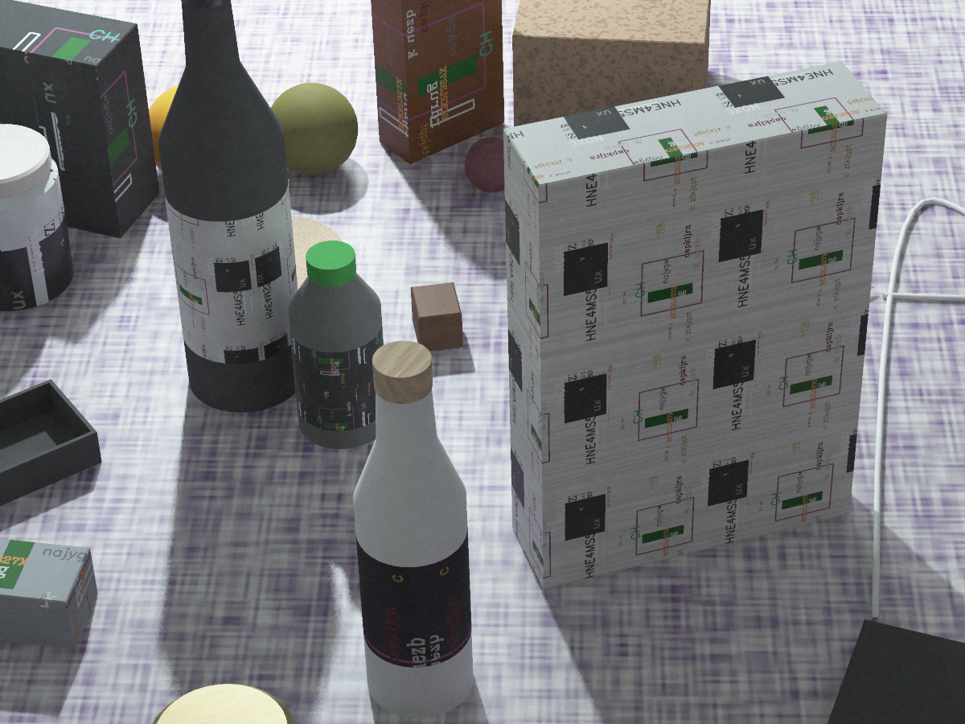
The box @ <688, 317> — depth (meters)? Just the number.
=> 1.33
Along the viewing direction, how far away is the bottle @ <334, 348> (meters)? Just the number.
=> 1.48
Which is nearer to the camera, would you say: point <633, 510> or the ball @ <486, 165>?
=> point <633, 510>
For the log: distance between the block @ <437, 316> and the ball @ <486, 165> (meters)? Just the number.
=> 0.17
So how far away from us is point <1, 679> in this picture (meters)? Just the number.
=> 1.38
Compute the norm of the vector from the box @ <688, 317> to the bottle @ <334, 348>. In meters, please. Just the number.
=> 0.25
